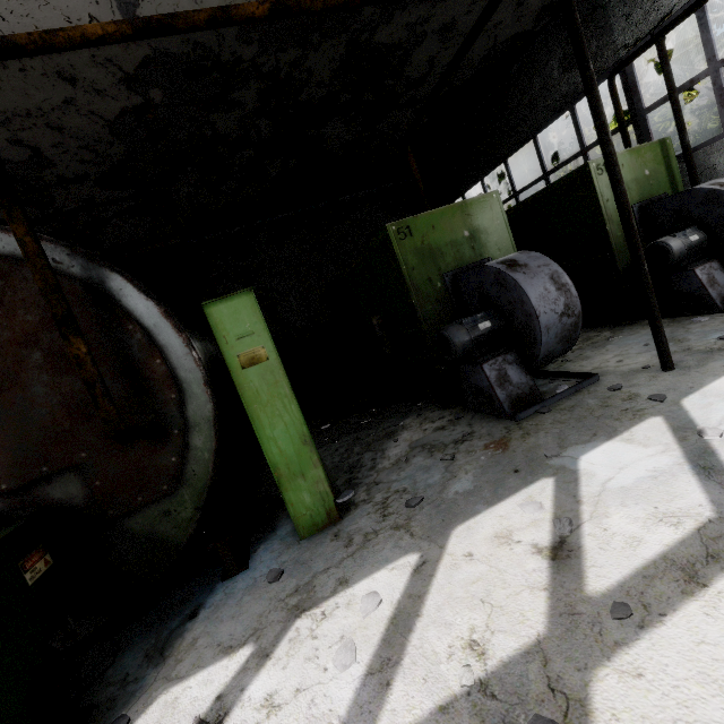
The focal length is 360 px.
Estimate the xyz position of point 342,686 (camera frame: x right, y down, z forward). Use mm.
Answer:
(-108, 1770, 1977)

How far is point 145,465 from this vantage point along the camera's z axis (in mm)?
3146

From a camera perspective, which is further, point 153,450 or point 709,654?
point 153,450

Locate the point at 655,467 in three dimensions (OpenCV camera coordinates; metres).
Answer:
(2.22, 0.80, 2.74)

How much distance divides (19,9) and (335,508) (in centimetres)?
716

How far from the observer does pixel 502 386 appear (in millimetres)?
4629

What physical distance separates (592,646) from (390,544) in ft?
5.09

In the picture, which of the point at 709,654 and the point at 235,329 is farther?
the point at 235,329

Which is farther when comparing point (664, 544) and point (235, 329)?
point (235, 329)

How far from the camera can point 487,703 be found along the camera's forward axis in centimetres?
165

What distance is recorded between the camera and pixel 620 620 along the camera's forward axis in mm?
1784

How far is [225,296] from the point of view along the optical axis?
332 cm

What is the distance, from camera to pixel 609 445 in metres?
3.24

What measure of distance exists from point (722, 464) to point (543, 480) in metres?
1.16

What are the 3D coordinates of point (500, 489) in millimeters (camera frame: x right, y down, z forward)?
(1223, 1123, 3195)

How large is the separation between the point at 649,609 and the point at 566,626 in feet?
1.32

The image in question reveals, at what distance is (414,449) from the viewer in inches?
186

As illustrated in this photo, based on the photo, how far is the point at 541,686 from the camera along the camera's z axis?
164 cm

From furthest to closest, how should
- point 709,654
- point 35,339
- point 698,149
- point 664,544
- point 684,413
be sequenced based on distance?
point 698,149
point 684,413
point 35,339
point 664,544
point 709,654

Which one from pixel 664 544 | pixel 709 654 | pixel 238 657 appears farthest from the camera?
pixel 238 657

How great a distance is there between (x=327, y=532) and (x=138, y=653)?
170cm

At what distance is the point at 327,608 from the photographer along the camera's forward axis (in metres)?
2.57

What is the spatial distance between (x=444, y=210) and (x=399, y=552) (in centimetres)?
479
